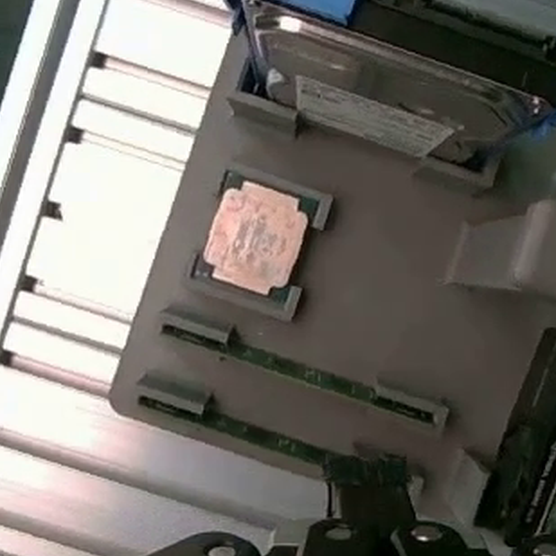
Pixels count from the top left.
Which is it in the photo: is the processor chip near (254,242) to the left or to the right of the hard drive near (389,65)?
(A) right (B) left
(B) left
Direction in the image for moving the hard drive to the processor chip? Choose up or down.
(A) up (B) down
(B) down
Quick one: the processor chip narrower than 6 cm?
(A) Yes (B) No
(A) Yes
